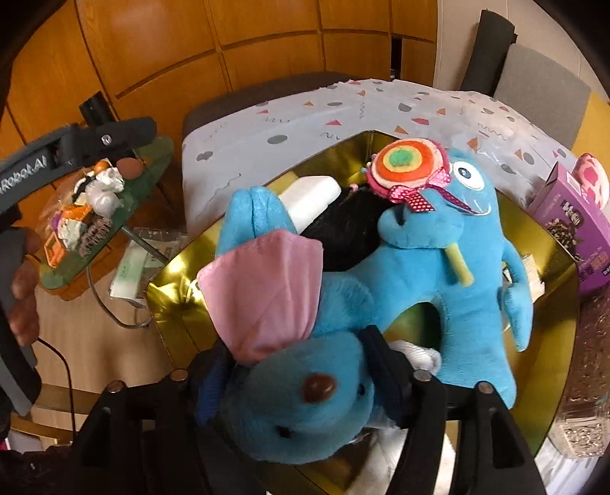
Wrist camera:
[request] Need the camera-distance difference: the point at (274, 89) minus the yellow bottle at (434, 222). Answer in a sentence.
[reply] No yellow bottle in view, so I can't say.
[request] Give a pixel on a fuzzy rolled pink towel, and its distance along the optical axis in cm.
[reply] This image doesn't seem to have a fuzzy rolled pink towel in it.
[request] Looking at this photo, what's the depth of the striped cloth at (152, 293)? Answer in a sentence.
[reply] This image doesn't seem to have a striped cloth in it.
